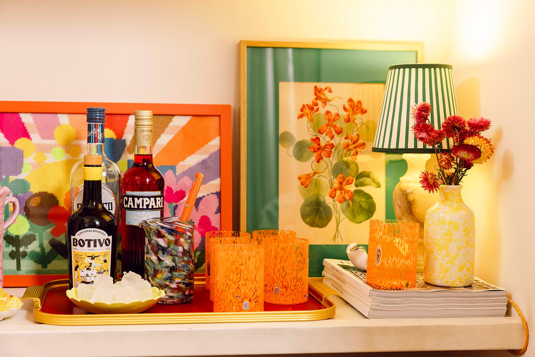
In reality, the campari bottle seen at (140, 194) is 8 cm wide.
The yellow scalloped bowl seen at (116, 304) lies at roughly 109 cm from the camera.
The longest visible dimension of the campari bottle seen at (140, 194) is 30 cm.
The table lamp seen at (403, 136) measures 14 cm across.
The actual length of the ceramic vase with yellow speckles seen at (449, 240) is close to 17 cm.
